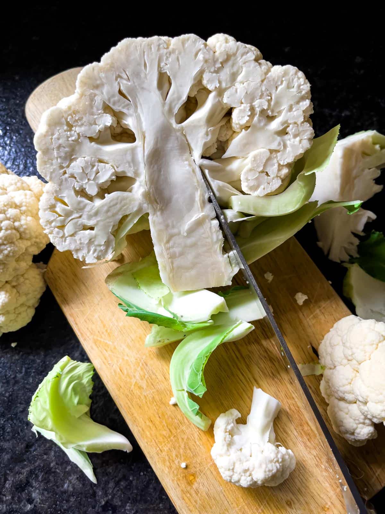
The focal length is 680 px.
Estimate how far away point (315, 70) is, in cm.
50.5
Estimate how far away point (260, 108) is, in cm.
38.5
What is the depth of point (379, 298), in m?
0.456
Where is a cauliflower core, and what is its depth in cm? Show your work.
Position in the image: (168, 147)
Opposite edges: (43, 221), (300, 71)
Apparent size = sqrt((300 - 43)^2 + (221 - 71)^2) = 298 px
Real size: about 17.0 cm
Distance = focal length * real size / apparent size = 680 * 17.0 / 298 = 38.8 cm
